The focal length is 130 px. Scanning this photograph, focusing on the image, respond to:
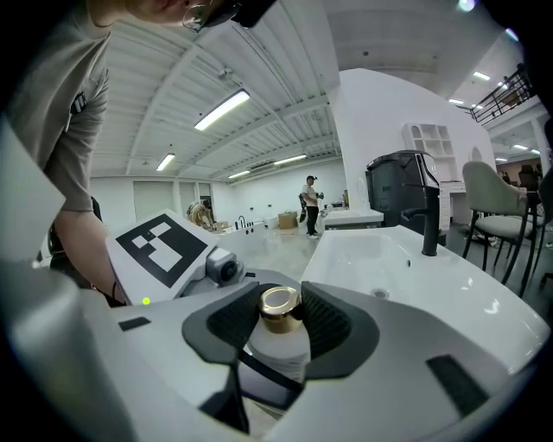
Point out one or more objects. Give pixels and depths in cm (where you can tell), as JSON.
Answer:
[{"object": "sink basin", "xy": [389, 258], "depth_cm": 39.4}, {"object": "cap", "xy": [279, 302]}]

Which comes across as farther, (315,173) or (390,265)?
(315,173)

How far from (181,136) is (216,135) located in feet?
2.691

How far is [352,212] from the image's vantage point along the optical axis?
1.225 metres

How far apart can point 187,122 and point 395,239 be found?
3.368 meters

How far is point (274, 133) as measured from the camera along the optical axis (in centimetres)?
306.2

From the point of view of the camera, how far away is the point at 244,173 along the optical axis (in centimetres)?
473.6

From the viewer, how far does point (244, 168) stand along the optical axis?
4.707 metres

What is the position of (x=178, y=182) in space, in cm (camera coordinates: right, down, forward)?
(-395.1, -145.9, 425.5)

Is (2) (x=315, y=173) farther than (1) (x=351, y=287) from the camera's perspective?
Yes

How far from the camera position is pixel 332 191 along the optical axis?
14.565ft

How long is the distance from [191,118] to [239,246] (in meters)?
2.805

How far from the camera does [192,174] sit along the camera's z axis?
436.4cm

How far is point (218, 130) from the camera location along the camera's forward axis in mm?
2504

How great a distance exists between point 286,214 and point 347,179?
11.725 ft

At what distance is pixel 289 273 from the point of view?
6.719ft

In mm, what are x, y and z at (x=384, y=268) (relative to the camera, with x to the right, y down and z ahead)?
(397, 187, 403)

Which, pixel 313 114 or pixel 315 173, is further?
pixel 315 173
